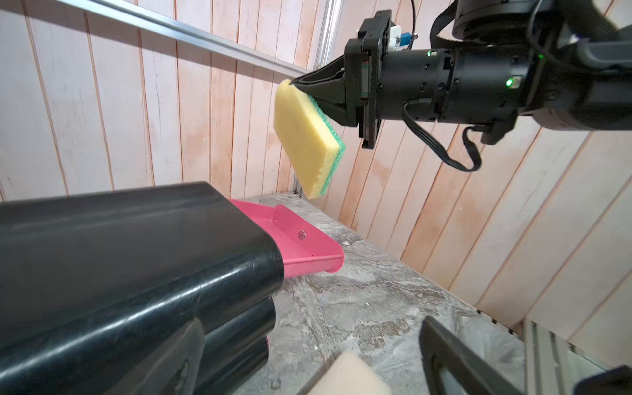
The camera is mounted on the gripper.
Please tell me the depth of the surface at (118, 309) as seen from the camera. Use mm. 139
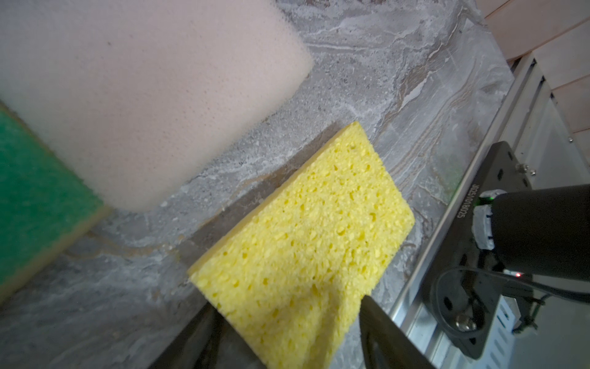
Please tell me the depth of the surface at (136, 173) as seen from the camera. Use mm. 71
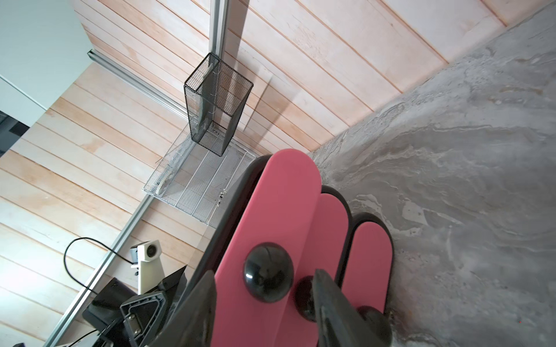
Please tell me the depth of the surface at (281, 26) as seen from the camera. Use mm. 410
